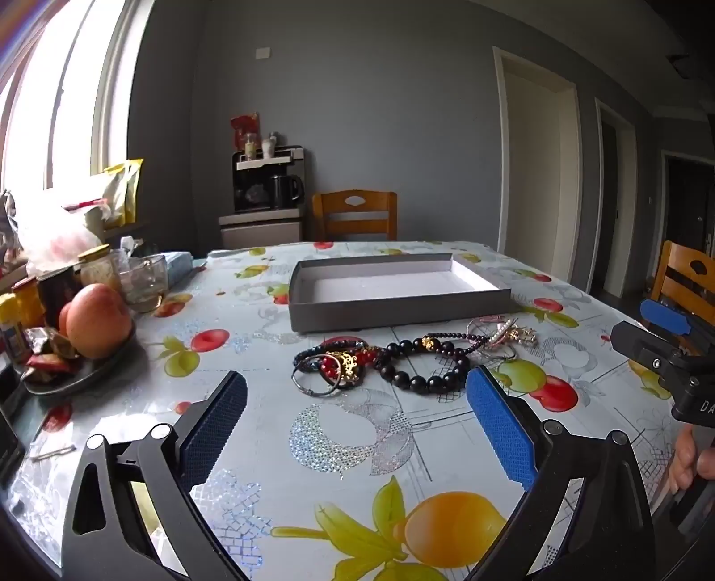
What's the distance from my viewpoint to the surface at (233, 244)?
46.8 in.

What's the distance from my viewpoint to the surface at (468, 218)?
65.6 in.

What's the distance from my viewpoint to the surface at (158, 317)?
14.0 in.

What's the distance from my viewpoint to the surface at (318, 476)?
5.8 in.

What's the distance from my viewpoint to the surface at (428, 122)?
55.1 in.

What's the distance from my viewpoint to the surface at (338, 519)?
4.6 in.

